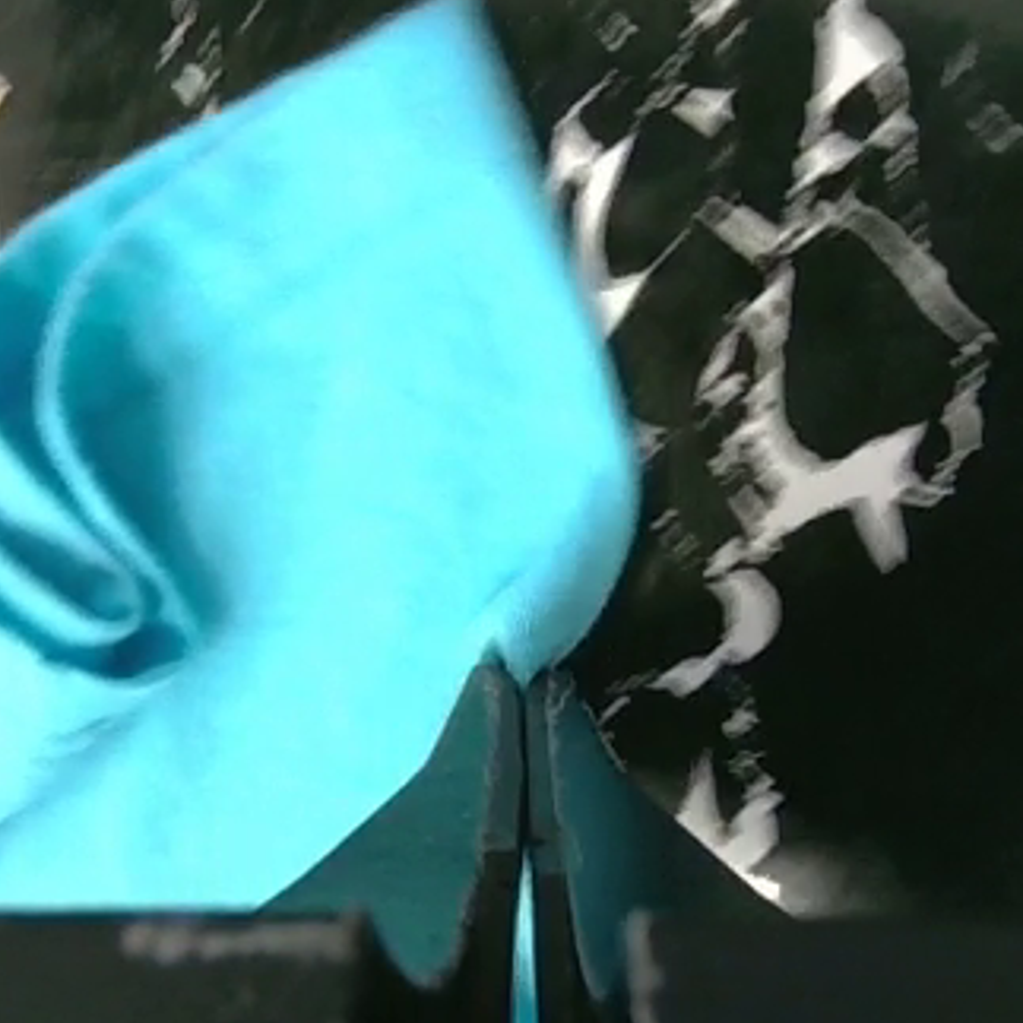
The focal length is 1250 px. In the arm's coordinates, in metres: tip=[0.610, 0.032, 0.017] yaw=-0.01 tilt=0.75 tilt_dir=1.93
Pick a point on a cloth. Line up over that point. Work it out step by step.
Cloth: at (283, 457)
Going straight down, the gripper lands at: (534, 685)
Gap right in the picture ≈ -0.031 m
Gap up in the picture ≈ 0.028 m
Picture right, in the arm's axes = (cos(yaw), sin(yaw)) = (cos(-0.01), sin(-0.01)) = (1.000, -0.010)
Picture up, in the arm's axes = (-sin(yaw), cos(yaw)) = (0.010, 1.000)
Move = gap right × picture right + gap up × picture up = -0.031 × (1.000, -0.010) + 0.028 × (0.010, 1.000) = (-0.031, 0.028) m
Target = tip + move = (0.610, 0.032) + (-0.031, 0.028) = (0.579, 0.060) m
Distance to move = √((-0.031)² + 0.028²) = 0.042 m
Lined up already (within 0.02 m)? 0.042 ≥ 0.02, so no
